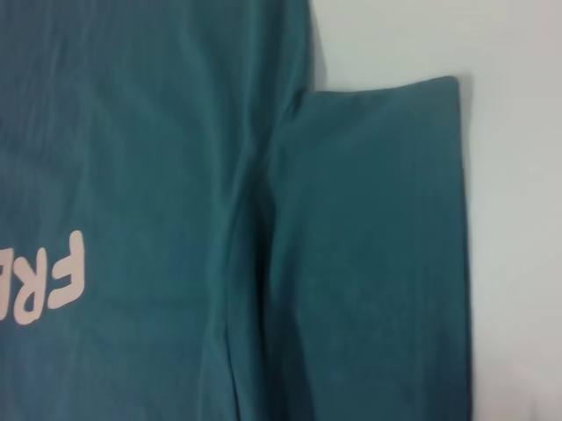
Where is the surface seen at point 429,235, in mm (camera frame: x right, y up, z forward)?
(63, -10, 234)

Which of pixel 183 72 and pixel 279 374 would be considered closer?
pixel 279 374

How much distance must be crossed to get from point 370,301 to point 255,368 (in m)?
0.064

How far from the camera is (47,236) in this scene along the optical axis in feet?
1.227

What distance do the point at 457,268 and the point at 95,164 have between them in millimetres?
256

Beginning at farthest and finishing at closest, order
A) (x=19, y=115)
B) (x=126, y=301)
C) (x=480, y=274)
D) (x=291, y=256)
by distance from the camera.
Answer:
1. (x=19, y=115)
2. (x=126, y=301)
3. (x=291, y=256)
4. (x=480, y=274)

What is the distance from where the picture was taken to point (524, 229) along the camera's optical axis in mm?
215

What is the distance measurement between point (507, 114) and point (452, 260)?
68mm

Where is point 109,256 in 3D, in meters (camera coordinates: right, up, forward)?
(-0.110, -0.027, 0.335)

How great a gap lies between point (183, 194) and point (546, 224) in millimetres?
193

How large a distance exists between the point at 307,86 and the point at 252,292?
117mm

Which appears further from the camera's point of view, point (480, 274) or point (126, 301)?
point (126, 301)

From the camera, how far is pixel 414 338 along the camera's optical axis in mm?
226

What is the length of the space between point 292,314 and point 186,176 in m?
0.113

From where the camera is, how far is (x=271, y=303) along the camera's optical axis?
26.1cm

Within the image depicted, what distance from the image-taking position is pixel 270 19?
319mm

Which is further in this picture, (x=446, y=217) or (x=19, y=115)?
(x=19, y=115)

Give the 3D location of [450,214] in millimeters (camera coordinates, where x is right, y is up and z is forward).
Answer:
(72, 0, 233)

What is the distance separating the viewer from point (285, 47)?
0.306m

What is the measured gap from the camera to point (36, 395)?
0.333 meters

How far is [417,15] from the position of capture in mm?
270

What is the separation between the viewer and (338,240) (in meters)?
0.256

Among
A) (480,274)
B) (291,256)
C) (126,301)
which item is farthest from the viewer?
(126,301)
